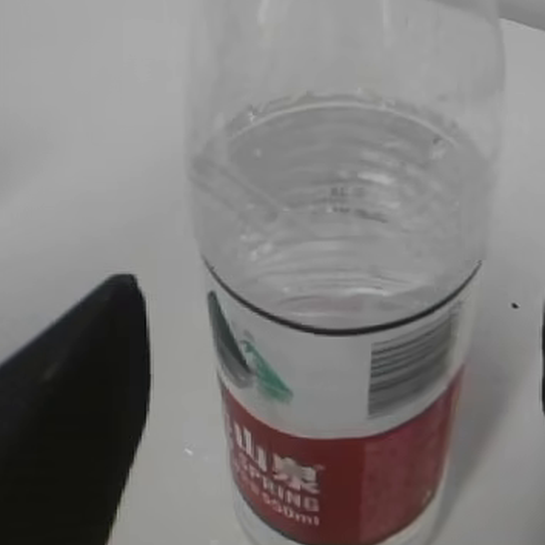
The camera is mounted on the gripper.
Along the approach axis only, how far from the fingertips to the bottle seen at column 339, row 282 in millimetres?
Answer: 14
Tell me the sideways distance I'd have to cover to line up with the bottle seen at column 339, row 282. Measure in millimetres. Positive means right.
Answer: -1
